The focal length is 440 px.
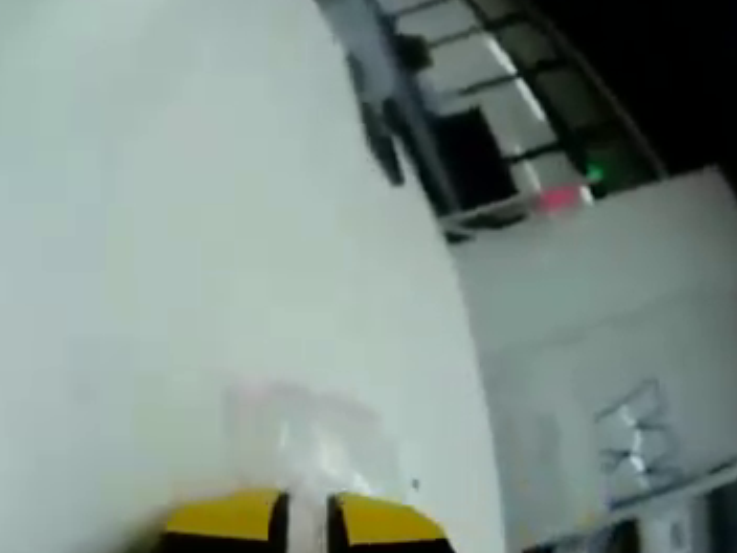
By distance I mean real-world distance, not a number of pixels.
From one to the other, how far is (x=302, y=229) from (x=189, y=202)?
8.3cm

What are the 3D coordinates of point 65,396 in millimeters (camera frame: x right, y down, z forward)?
(-57, 23, 68)

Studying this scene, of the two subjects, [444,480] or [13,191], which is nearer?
[13,191]

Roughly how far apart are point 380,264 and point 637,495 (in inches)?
95.48

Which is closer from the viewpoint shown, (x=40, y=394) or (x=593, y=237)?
(x=40, y=394)

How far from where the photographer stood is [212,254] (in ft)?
0.432

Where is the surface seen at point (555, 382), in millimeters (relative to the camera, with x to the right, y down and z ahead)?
(1065, 573, 2285)

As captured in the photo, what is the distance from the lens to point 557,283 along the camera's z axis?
2.445 m

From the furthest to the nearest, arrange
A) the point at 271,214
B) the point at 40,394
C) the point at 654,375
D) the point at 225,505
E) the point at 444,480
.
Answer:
the point at 654,375, the point at 444,480, the point at 271,214, the point at 225,505, the point at 40,394

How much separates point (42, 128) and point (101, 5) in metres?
0.062

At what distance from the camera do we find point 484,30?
4038 millimetres

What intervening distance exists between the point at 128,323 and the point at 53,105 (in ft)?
0.190

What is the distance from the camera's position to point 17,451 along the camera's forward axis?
0.177ft

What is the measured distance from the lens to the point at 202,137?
0.145 metres

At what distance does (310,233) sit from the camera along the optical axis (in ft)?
0.704

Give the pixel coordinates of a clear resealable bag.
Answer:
(300, 457)

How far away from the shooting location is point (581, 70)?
11.292 ft

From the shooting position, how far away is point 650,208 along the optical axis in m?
2.363
